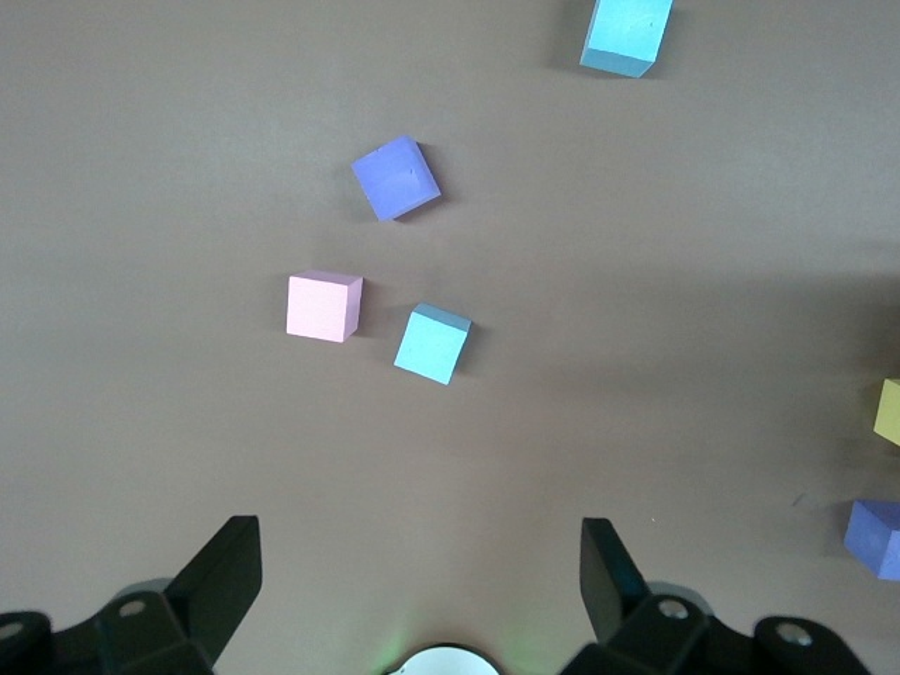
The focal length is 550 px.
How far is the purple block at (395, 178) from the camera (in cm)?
51.0
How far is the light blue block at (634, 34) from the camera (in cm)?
48.0
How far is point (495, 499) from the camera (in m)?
0.653
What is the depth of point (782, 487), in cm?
61.5
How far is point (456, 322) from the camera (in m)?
0.569
